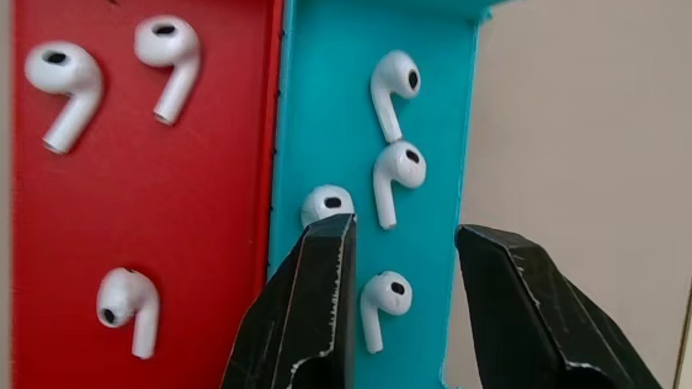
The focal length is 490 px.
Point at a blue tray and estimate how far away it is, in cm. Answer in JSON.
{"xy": [354, 9], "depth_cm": 15.7}
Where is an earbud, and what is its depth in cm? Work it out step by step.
Location: (165, 40)
Opposite edges: (157, 16), (184, 103)
Size in the image = √((184 - 157)² + (103 - 16)²) = 91 px
Actual size ≈ 2.5 cm
Distance = focal length · actual size / size in the image = 490 · 2.5 / 91 = 13.5 cm
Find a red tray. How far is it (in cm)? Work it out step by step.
Location: (156, 200)
Opposite edges: (13, 191), (268, 199)
Size in the image = √((268 - 13)² + (199 - 191)²) = 255 px
Actual size ≈ 7.5 cm
Distance = focal length · actual size / size in the image = 490 · 7.5 / 255 = 14.4 cm
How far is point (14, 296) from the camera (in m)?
0.142
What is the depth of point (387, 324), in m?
0.174
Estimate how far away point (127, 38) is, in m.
0.141
